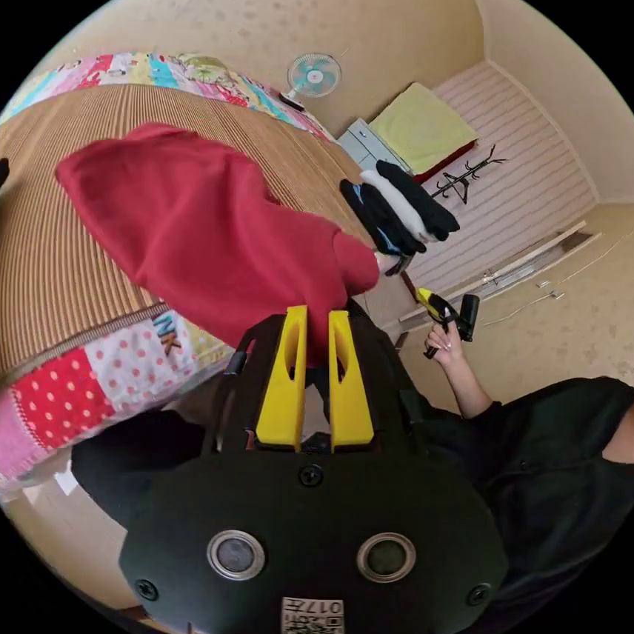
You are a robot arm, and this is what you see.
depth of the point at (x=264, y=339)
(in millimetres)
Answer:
99 millimetres
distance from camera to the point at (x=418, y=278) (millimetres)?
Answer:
2626 millimetres
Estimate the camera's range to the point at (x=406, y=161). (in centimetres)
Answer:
185.0 centimetres
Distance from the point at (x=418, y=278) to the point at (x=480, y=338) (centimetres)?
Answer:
168.2 centimetres
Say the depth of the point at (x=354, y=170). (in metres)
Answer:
1.113 metres
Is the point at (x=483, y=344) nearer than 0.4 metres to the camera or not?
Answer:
No
